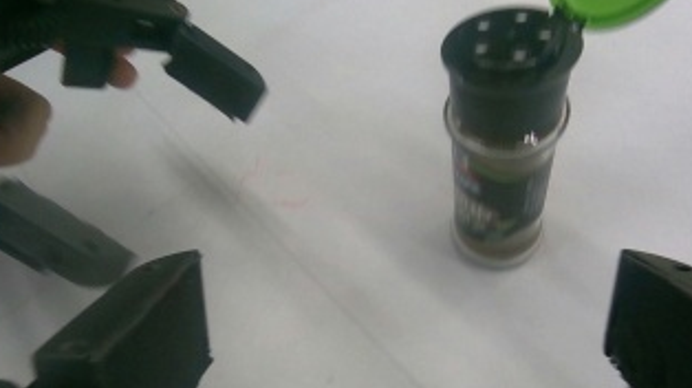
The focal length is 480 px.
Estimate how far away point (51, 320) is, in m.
0.247
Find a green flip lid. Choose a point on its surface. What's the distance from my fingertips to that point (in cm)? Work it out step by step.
Where the fingertips would meet: at (400, 274), depth ≈ 11.2 cm
Green flip lid: at (602, 5), depth ≈ 13.9 cm
Ahead = object depth − fingertip depth = 13.9 − 11.2 = 2.7 cm
Right of the fingertips ≈ 6.1 cm
Down from the fingertips ≈ -7.7 cm
Distance = √(ahead² + right² + down²) = √(2.7² + 6.1² + (-7.7)²) = 10.2 cm
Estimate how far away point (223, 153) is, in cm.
29.5
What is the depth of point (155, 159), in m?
0.303
